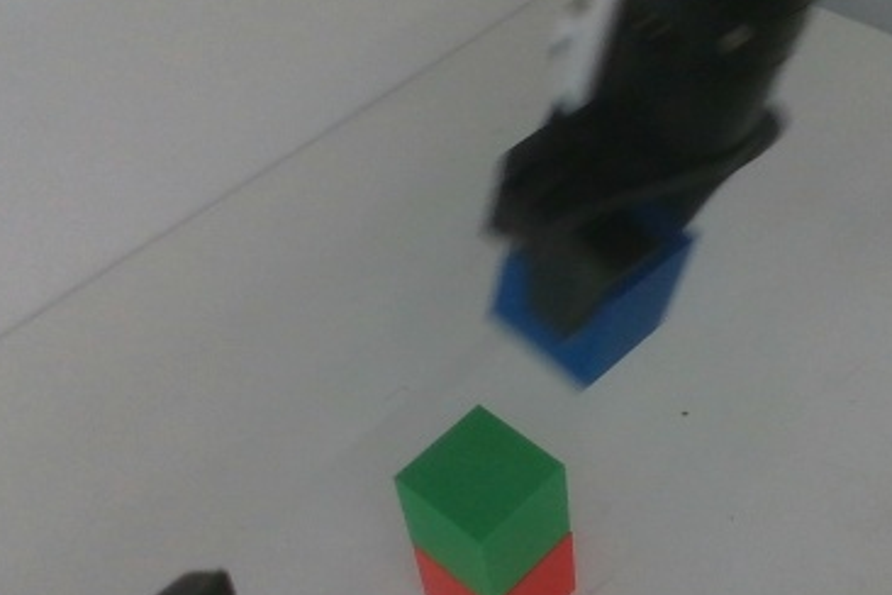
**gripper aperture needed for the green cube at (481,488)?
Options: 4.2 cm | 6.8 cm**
6.8 cm

